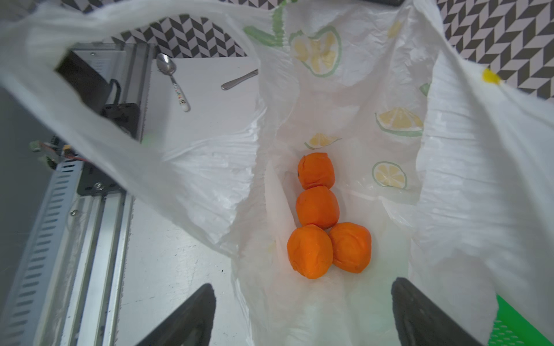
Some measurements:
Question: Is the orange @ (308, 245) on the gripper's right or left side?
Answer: I'm going with right.

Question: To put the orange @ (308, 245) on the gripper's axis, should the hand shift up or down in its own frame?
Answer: Move the gripper down.

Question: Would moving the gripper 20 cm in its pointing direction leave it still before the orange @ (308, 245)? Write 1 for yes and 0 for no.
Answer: 0

